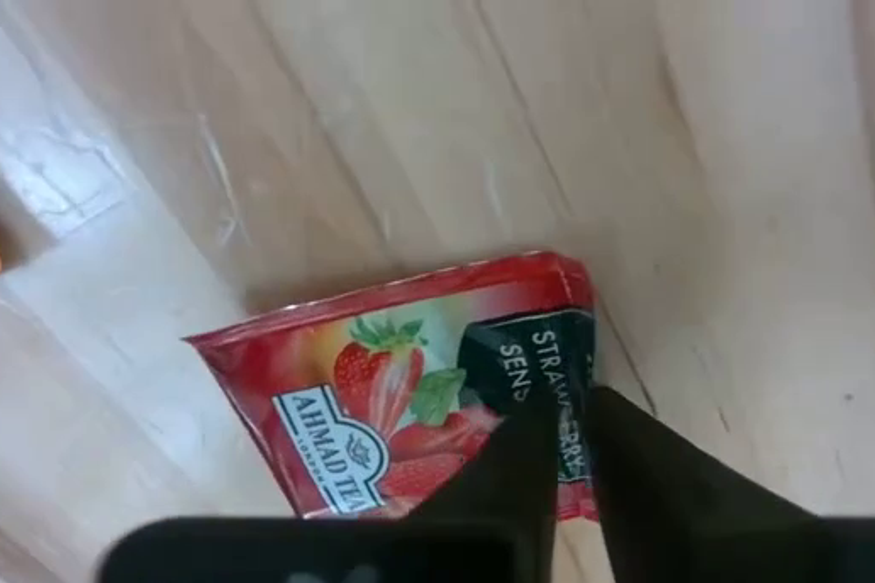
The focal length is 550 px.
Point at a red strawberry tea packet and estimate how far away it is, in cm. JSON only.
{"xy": [375, 375], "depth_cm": 9.8}
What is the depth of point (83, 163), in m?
0.093
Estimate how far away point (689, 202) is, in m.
0.087
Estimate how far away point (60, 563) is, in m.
0.151
